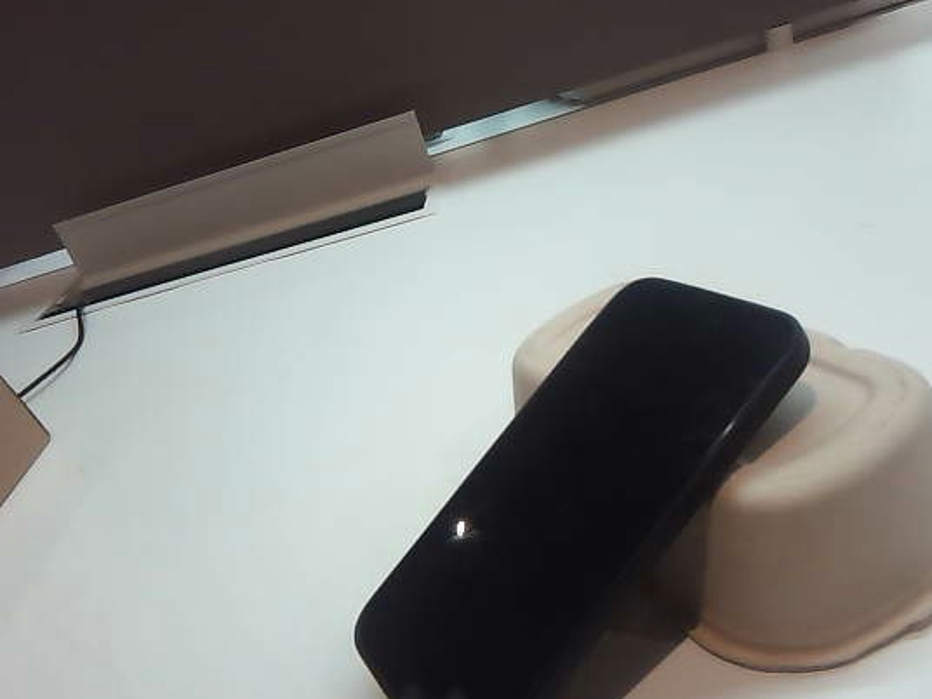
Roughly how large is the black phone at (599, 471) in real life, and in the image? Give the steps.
Physical size ≈ 14.9 cm
Edges: (428, 691), (734, 299)
Apparent size = √((734 - 428)² + (691 - 299)²) = 497 px
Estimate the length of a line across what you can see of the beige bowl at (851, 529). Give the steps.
Physical size ≈ 9.5 cm
Edges: (756, 668), (931, 391)
Apparent size = √((931 - 756)² + (668 - 391)²) = 328 px
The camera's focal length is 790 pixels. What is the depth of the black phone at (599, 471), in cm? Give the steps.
Depth = focal length × physical size / apparent size = 790 × 14.9 / 497 = 23.7 cm
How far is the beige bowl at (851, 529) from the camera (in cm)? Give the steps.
Depth = focal length × physical size / apparent size = 790 × 9.5 / 328 = 22.9 cm
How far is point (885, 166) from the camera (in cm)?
46.4
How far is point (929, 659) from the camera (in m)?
0.22
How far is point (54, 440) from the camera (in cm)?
50.1
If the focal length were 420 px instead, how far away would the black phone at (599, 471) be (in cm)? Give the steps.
Depth = focal length × physical size / apparent size = 420 × 14.9 / 497 = 12.6 cm
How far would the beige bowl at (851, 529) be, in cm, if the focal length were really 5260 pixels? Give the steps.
Depth = focal length × physical size / apparent size = 5260 × 9.5 / 328 = 152.3 cm
